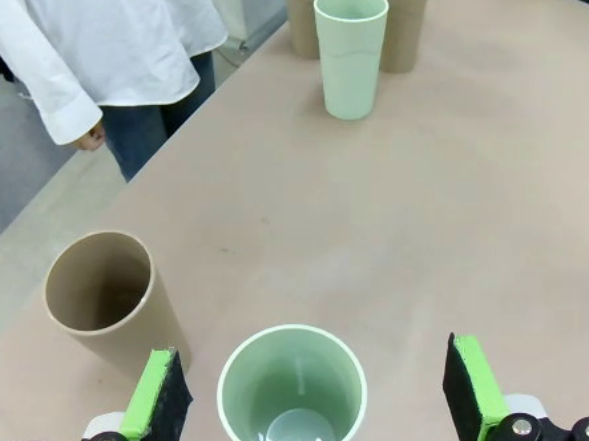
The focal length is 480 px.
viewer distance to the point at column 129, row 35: 676 mm
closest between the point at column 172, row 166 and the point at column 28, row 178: the point at column 172, row 166
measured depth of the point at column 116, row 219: 554 mm
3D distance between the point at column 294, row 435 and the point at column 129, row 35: 607 mm
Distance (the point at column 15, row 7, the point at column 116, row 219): 324 mm
